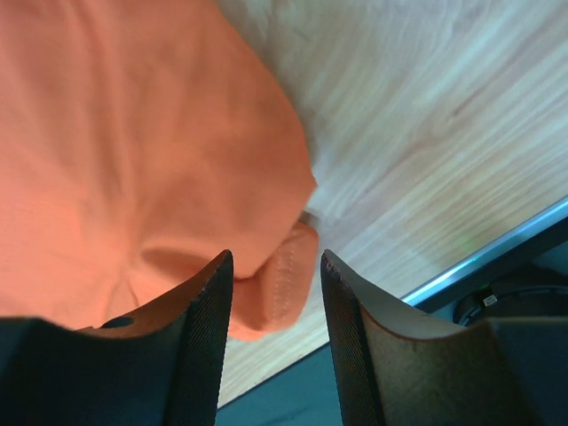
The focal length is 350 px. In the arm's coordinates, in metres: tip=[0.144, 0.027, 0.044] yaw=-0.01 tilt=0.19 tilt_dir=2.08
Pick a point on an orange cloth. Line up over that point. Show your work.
Orange cloth: at (154, 155)
Going straight down, the gripper lands at: (282, 221)
Offset right in the picture ≈ -0.061 m
Offset up in the picture ≈ 0.029 m
Picture right, in the arm's axes = (cos(yaw), sin(yaw)) = (cos(-0.01), sin(-0.01)) = (1.000, -0.010)
Picture up, in the arm's axes = (-sin(yaw), cos(yaw)) = (0.010, 1.000)
Move = offset right × picture right + offset up × picture up = -0.061 × (1.000, -0.010) + 0.029 × (0.010, 1.000) = (-0.061, 0.030) m
Goal = tip + move = (0.144, 0.027) + (-0.061, 0.030) = (0.083, 0.057) m
Distance to move = √((-0.061)² + 0.030²) = 0.068 m
Lined up to begin with (within 0.02 m)? 0.068 ≥ 0.02, so no
